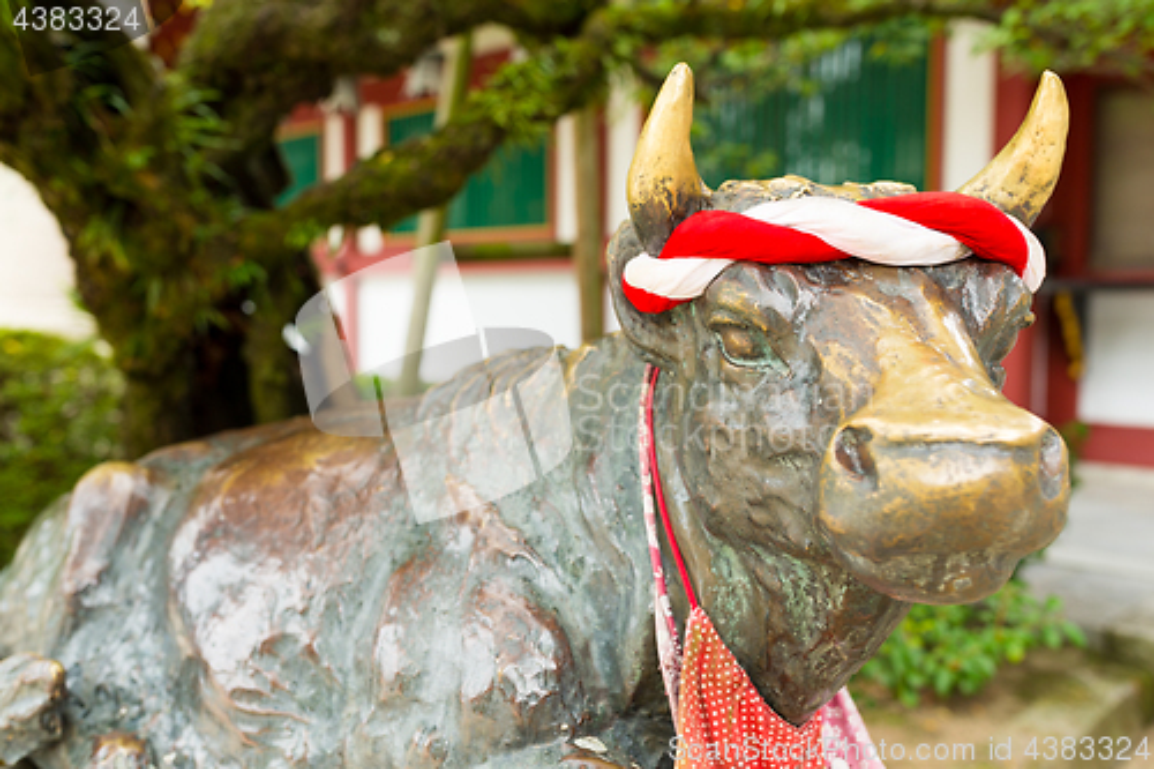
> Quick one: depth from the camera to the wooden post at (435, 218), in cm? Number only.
356.5
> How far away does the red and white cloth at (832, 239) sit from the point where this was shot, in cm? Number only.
114.3
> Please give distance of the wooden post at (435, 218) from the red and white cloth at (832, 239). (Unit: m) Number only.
2.539
